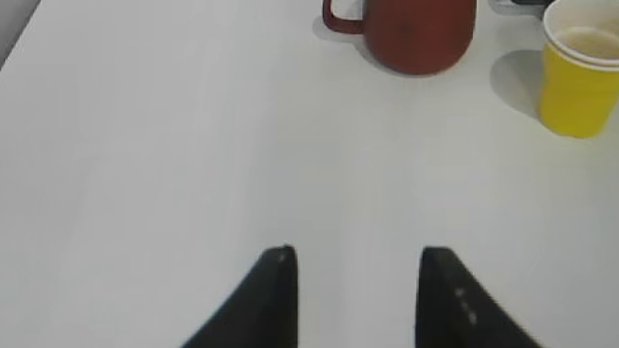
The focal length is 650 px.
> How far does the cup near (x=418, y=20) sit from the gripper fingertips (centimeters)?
37.0 centimeters
